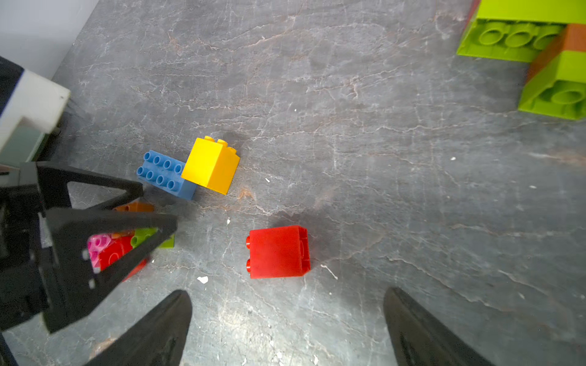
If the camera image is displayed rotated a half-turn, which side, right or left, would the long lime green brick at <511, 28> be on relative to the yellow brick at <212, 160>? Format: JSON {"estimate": "left"}
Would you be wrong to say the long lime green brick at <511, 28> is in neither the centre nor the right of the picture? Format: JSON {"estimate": "yes"}
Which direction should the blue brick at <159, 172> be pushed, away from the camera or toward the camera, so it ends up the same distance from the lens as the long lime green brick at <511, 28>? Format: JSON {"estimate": "toward the camera"}
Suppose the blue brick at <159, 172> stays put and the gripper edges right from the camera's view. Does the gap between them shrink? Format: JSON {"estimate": "no"}
